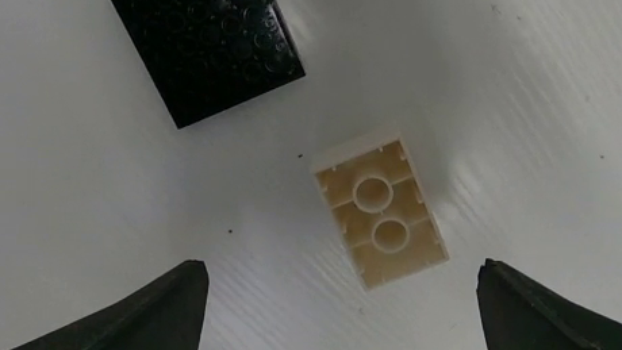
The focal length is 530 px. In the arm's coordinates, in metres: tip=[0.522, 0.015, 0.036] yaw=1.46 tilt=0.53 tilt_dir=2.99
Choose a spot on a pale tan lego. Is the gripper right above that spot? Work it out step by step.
Pale tan lego: pixel (372, 191)
Spot straight below the gripper: (339, 228)
Gap right in the image ≈ 0.012 m
Gap up in the image ≈ 0.013 m
Image right, in the arm's axes = (cos(yaw), sin(yaw)) = (cos(1.46), sin(1.46)) = (0.111, 0.994)
Image up, in the arm's axes = (-sin(yaw), cos(yaw)) = (-0.994, 0.111)
Move = gap right × image right + gap up × image up = 0.012 × (0.111, 0.994) + 0.013 × (-0.994, 0.111) = (-0.012, 0.013) m
Goal = tip + move = (0.522, 0.015) + (-0.012, 0.013) = (0.510, 0.028) m
Length of the move = √((-0.012)² + 0.013²) = 0.018 m
Lined up (within 0.02 m)? 0.018 < 0.02, so yes
